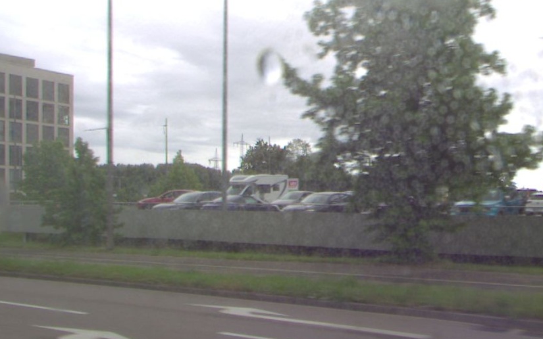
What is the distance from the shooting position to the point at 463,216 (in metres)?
20.9

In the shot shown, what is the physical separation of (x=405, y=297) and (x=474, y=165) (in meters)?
6.55

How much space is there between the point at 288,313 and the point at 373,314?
53.0 inches

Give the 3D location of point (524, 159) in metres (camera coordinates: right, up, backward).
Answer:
(6.71, 0.28, -16.45)

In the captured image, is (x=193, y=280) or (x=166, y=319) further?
(x=193, y=280)

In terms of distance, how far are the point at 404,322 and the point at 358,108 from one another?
7.28 meters

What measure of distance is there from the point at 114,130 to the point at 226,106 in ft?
19.3

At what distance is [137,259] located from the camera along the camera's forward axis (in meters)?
19.6

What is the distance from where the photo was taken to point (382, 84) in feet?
56.6

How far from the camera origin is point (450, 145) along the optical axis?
16184mm

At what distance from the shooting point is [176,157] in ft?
229

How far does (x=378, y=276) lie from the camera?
545 inches

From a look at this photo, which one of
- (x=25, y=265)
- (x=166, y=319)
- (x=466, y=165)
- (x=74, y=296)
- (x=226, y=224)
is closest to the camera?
(x=166, y=319)

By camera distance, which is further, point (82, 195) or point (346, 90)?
point (82, 195)

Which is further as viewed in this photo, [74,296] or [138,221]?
[138,221]

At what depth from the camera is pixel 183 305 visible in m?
11.3

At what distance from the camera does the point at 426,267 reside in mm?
15272

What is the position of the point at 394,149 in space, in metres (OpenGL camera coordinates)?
(2.94, 0.48, -15.30)

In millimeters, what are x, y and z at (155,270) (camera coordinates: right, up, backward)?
(-2615, -2253, -15425)

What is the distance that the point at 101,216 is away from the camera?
27381 mm

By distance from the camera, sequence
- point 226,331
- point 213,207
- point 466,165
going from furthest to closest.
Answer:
point 213,207, point 466,165, point 226,331

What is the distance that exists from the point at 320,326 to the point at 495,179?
1054 centimetres

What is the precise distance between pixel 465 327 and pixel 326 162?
28.2 ft
